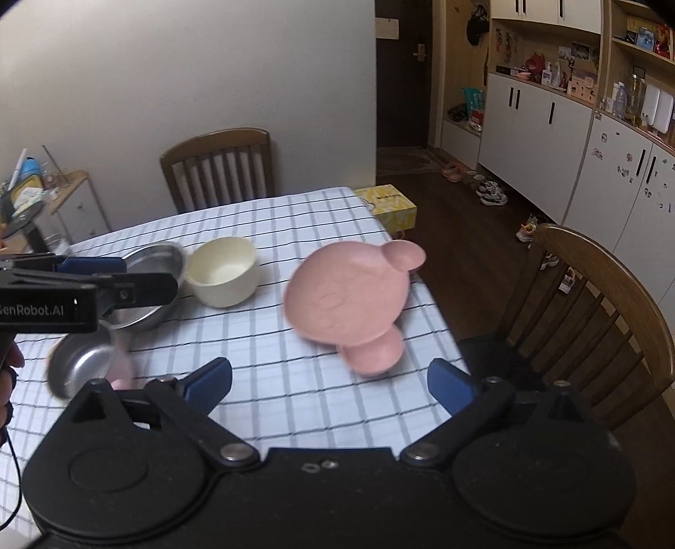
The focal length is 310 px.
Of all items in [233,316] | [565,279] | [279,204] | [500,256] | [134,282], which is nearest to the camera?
[134,282]

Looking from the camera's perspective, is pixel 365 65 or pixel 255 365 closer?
pixel 255 365

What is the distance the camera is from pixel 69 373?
30.7 cm

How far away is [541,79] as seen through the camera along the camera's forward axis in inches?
60.93

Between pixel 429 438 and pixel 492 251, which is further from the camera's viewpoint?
pixel 492 251

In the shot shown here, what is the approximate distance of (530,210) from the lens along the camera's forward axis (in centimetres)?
203.1

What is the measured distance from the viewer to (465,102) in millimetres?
2418

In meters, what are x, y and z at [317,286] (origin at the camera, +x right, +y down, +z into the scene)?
(-0.020, -0.002, 0.457)

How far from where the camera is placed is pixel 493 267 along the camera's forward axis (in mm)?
1598

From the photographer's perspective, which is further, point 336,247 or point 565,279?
point 565,279

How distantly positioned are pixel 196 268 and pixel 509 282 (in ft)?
5.200

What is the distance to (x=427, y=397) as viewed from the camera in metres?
0.328

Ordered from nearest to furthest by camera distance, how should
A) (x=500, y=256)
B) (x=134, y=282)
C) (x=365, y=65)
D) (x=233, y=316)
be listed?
1. (x=134, y=282)
2. (x=233, y=316)
3. (x=365, y=65)
4. (x=500, y=256)

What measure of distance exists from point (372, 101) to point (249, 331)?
1148 mm

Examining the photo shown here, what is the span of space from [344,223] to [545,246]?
44.9 centimetres

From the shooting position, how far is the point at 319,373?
360 mm

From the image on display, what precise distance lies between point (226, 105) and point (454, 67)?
2.372 m

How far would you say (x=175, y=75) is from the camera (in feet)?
2.908

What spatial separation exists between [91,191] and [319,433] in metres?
1.417

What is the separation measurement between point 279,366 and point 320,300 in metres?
0.116

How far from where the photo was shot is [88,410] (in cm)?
6.6

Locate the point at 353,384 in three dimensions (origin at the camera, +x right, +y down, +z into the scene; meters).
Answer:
(0.025, 0.109, 0.348)

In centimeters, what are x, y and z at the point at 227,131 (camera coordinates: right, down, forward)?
(-40.6, -61.3, 107.2)
